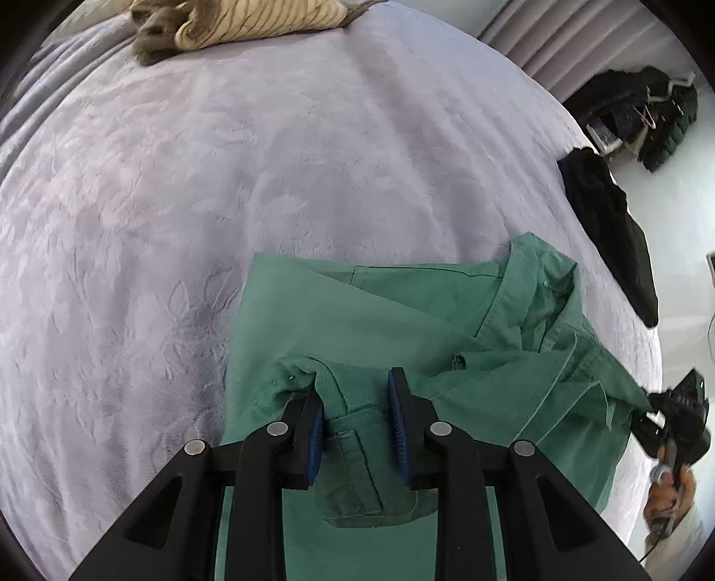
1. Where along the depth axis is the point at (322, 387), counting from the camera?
around 10.9 centimetres
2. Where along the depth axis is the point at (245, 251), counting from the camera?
around 18.2 centimetres
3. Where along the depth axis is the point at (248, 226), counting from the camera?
around 18.8 centimetres
